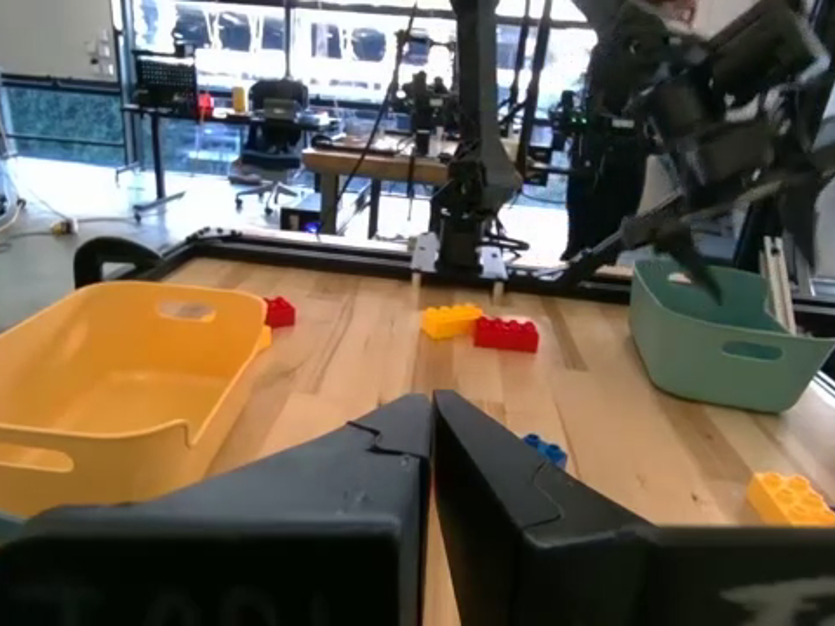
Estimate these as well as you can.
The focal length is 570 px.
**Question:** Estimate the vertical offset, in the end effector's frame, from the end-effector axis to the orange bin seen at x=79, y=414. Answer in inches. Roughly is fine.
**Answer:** down by 6 inches

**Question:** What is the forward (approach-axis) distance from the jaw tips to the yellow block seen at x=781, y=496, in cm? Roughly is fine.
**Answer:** 20 centimeters

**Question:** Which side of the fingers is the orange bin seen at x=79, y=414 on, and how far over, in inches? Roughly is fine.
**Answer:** left by 9 inches

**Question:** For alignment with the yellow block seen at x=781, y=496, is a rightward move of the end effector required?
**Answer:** yes

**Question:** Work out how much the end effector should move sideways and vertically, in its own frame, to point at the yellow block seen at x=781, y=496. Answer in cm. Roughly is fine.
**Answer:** right by 25 centimeters; down by 17 centimeters

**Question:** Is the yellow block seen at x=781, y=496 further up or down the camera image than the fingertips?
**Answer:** down

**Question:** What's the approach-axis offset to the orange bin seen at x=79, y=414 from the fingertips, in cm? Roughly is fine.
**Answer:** 26 centimeters

